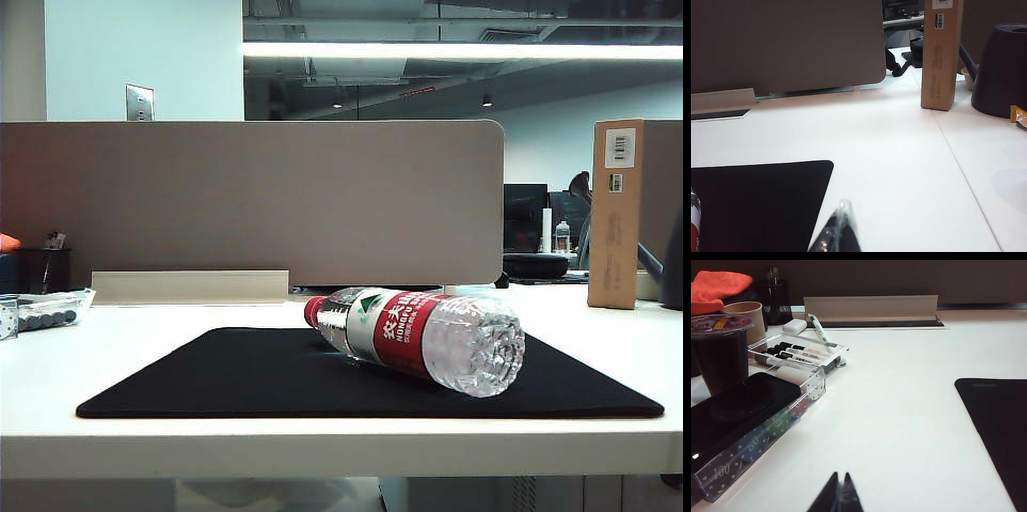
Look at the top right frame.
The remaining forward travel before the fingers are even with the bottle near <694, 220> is 0.125 metres.
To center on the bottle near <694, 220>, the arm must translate left.
